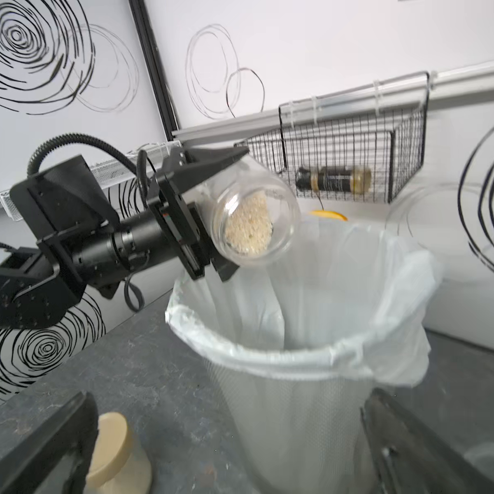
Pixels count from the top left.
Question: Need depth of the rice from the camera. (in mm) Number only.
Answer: 249

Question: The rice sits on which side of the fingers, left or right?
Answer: right

